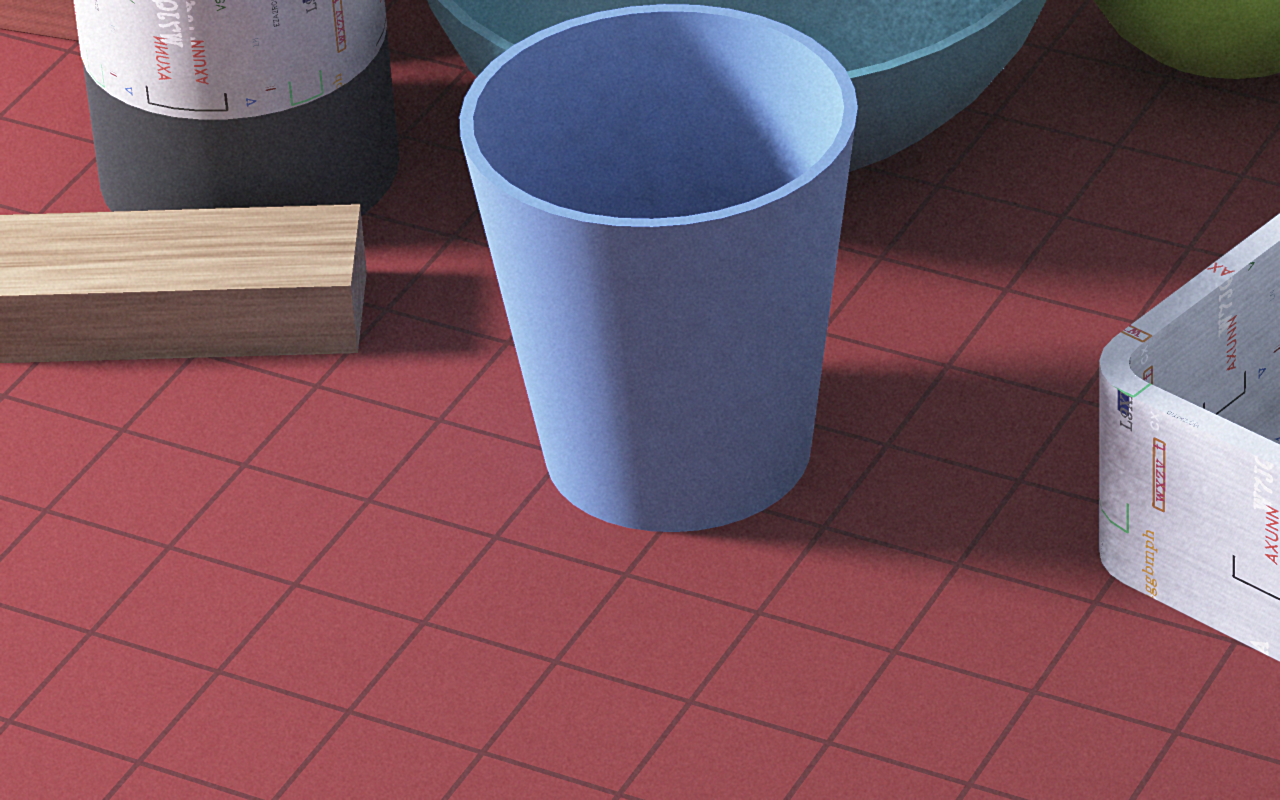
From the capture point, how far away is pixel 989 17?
4.114 feet

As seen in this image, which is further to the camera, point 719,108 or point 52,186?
point 52,186

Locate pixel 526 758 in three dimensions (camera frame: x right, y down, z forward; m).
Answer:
(-0.025, 0.078, 1.134)

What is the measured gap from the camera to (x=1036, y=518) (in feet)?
3.911

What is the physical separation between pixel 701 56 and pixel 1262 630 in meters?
0.186

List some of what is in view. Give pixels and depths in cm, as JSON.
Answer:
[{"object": "cup", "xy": [671, 308], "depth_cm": 114.5}]

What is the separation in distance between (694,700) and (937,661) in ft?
0.179

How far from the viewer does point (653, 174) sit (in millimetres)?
1215

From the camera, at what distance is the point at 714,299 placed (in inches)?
45.08

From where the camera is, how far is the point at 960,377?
1236 millimetres

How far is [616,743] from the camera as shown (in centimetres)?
113.7

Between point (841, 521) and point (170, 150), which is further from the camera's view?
point (170, 150)

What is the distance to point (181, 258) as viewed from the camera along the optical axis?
1257 mm

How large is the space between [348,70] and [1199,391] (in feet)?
0.764

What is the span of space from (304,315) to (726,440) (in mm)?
127

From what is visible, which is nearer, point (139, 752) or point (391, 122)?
point (139, 752)

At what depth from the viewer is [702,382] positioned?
3.812 ft

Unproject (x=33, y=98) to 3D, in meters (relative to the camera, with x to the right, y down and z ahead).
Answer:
(-0.157, -0.078, 1.353)
